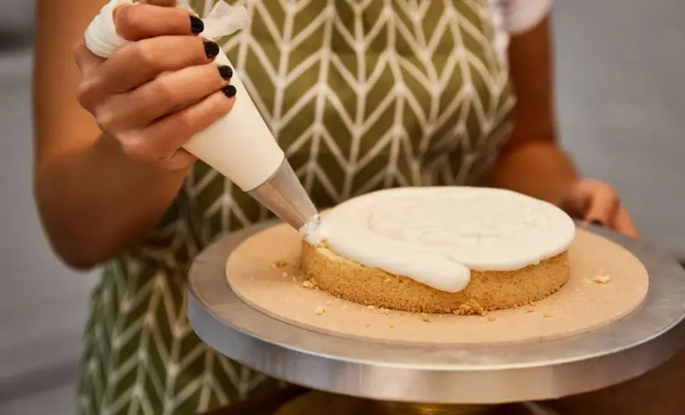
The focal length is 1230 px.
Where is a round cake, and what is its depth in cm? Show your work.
Location: (440, 249)
Opposite edges: (303, 251), (572, 241)
Apparent size = √((572 − 303)² + (251 − 241)²) = 269 px
Real size ≈ 17.5 cm
Depth = focal length × real size / apparent size = 1230 × 17.5 / 269 = 80.0 cm
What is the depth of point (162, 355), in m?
0.992
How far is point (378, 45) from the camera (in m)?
1.021
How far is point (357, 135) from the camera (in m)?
1.000
